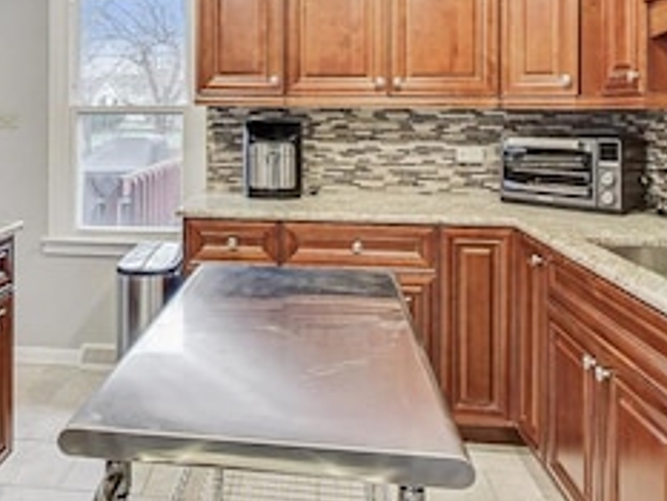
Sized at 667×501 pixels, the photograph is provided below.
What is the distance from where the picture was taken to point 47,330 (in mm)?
4020

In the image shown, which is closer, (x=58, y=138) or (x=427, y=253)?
(x=427, y=253)

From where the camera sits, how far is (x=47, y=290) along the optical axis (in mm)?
3994

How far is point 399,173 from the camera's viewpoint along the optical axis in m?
3.92

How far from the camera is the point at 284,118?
3.87m

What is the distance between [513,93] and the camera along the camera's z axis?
3427mm

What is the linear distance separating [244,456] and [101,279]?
3146mm

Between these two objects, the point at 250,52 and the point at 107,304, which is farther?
the point at 107,304

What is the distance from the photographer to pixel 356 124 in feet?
12.7

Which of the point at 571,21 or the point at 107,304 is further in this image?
the point at 107,304

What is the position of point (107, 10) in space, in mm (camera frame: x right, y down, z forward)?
(-1224, -1294, 3822)

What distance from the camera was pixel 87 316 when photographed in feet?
13.2

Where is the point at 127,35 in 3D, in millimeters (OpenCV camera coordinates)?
(-1120, -1158, 3855)

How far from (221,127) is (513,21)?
1492mm

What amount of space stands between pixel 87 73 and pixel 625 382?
2.97 m

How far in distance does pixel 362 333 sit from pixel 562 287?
1383 millimetres

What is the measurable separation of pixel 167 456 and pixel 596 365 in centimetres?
169

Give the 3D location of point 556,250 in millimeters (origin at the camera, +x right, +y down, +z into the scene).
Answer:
(746, -17, 2779)

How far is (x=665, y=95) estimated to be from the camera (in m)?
2.91

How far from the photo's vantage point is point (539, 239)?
9.63 ft

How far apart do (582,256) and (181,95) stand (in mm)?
2269
